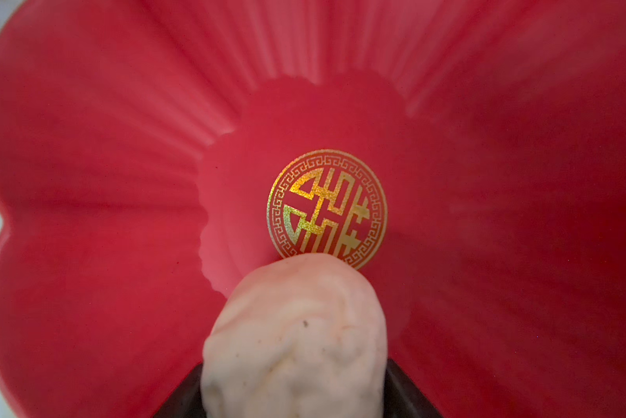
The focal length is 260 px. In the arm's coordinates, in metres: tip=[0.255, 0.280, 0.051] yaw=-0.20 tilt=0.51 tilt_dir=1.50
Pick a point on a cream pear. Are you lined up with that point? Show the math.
Cream pear: pixel (295, 325)
Going straight down, the gripper lands at: (296, 377)
Gap right in the image ≈ 0.001 m
Gap up in the image ≈ 0.023 m
Image right, in the arm's axes = (cos(yaw), sin(yaw)) = (cos(-0.20), sin(-0.20)) = (0.980, -0.199)
Image up, in the arm's axes = (-sin(yaw), cos(yaw)) = (0.199, 0.980)
Move = gap right * image right + gap up * image up = 0.001 * (0.980, -0.199) + 0.023 * (0.199, 0.980) = (0.006, 0.022) m
Target = tip + move = (0.255, 0.280) + (0.006, 0.022) = (0.261, 0.302) m
Distance to move = sqrt(0.006^2 + 0.022^2) = 0.023 m
Lined up (within 0.02 m)? 0.023 >= 0.02, so no
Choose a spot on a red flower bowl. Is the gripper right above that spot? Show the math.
Red flower bowl: pixel (91, 163)
Going straight down, the gripper lands at: (296, 377)
Gap right in the image ≈ -0.088 m
Gap up in the image ≈ 0.076 m
Image right, in the arm's axes = (cos(yaw), sin(yaw)) = (cos(-0.20), sin(-0.20)) = (0.980, -0.199)
Image up, in the arm's axes = (-sin(yaw), cos(yaw)) = (0.199, 0.980)
Move = gap right * image right + gap up * image up = -0.088 * (0.980, -0.199) + 0.076 * (0.199, 0.980) = (-0.071, 0.092) m
Target = tip + move = (0.255, 0.280) + (-0.071, 0.092) = (0.184, 0.372) m
Distance to move = sqrt((-0.071)^2 + 0.092^2) = 0.116 m
Lined up (within 0.02 m)? 0.116 >= 0.02, so no
